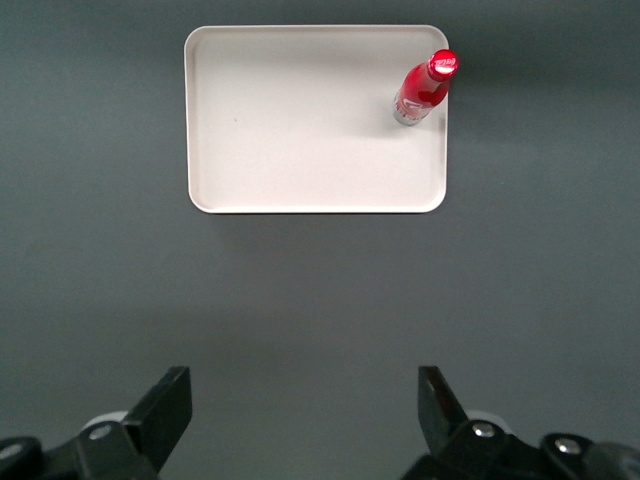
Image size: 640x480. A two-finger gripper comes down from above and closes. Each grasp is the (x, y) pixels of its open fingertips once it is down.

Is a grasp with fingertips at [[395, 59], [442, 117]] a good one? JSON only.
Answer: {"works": false, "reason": "slips"}

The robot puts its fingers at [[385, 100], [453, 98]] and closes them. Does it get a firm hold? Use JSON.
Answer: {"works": false, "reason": "slips"}

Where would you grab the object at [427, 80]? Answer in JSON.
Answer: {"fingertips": [[409, 47], [456, 106]]}

